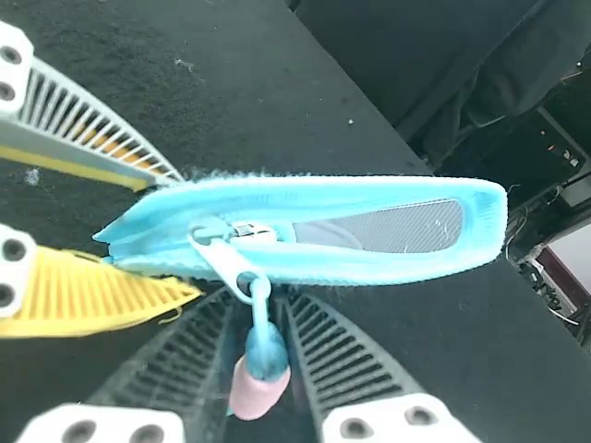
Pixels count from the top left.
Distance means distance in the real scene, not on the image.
what is distance between the spot at pixel x=381, y=155 and the spot at pixel x=482, y=353
Tell me briefly. About 8.1 inches, straight-line.
Estimate how far the spot at pixel x=394, y=355 lies from the spot at pixel x=571, y=252 in the physical scene. Tell me briefly. Best guess: 54.9 inches.
Please tell me the depth of the spot at pixel x=394, y=355 as seen from the camera. Tell me briefly. Depth: 12.7 inches.
Which is nearest the camera out of the spot at pixel x=482, y=353 and the spot at pixel x=350, y=359? Tell me briefly. That's the spot at pixel x=350, y=359.
please estimate depth for the spot at pixel x=571, y=252
Tell me briefly. Maybe 56.4 inches.
Need to know if the spot at pixel x=381, y=155 is further from the camera than the spot at pixel x=385, y=288. Yes.
i need the depth for the spot at pixel x=551, y=361
Tell me briefly. It's roughly 15.3 inches from the lens.
What's the distance between the spot at pixel x=385, y=288 and the spot at pixel x=551, y=361? Tell me briefly. Close to 7.2 inches.
